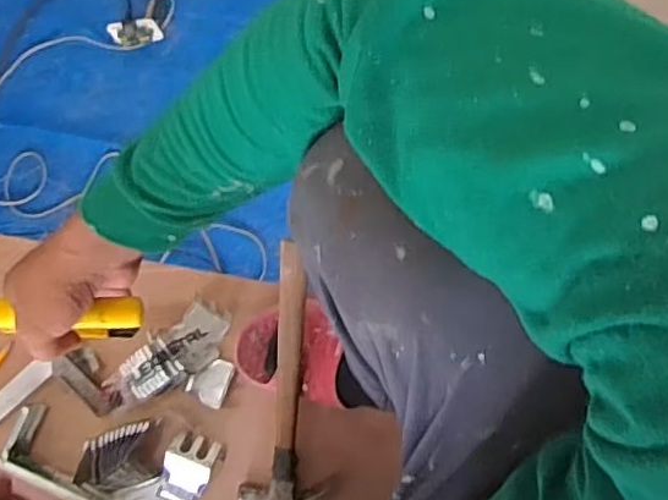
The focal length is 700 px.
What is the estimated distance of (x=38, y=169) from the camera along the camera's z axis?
1.67 meters

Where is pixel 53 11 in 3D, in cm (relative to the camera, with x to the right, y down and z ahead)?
(-65.6, -55.8, 164.5)

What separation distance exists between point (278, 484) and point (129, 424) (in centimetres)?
18.6

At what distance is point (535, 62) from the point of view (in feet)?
0.79

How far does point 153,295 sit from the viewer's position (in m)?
0.83

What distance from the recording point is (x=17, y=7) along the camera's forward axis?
1.75 metres

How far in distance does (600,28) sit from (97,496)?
761 mm

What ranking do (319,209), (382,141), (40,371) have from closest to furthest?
(382,141), (319,209), (40,371)

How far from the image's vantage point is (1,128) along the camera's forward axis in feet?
5.45

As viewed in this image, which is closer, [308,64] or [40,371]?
[308,64]

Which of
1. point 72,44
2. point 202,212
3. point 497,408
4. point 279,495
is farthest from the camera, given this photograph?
point 72,44

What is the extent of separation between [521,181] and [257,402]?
639 mm

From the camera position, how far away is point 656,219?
18.7cm

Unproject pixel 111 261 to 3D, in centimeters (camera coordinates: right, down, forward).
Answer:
(-14.8, 0.7, 46.7)

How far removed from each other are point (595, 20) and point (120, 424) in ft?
2.33

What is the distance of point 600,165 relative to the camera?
20.9 cm

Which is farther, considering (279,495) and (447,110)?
(279,495)

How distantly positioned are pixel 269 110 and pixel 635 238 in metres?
0.20

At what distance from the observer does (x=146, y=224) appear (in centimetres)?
44.0

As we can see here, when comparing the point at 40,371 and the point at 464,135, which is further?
the point at 40,371

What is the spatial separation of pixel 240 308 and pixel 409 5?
0.60m

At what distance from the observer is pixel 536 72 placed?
0.779 ft

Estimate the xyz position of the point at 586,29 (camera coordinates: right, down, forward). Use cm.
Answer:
(8.7, -7.6, 24.1)
